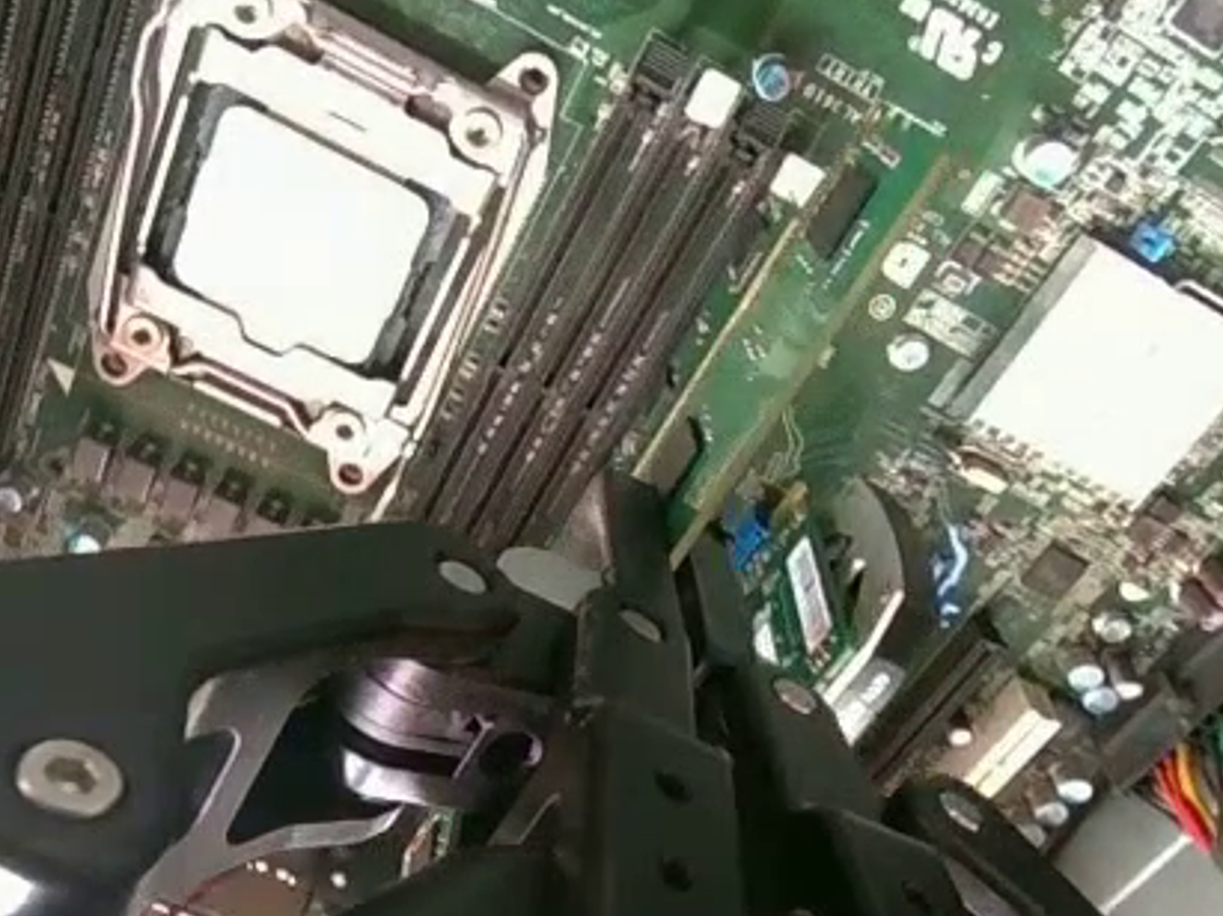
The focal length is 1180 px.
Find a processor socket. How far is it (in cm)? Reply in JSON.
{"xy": [325, 194], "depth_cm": 23.0}
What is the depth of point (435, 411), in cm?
26.1
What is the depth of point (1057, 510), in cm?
26.8
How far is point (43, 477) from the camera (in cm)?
27.7
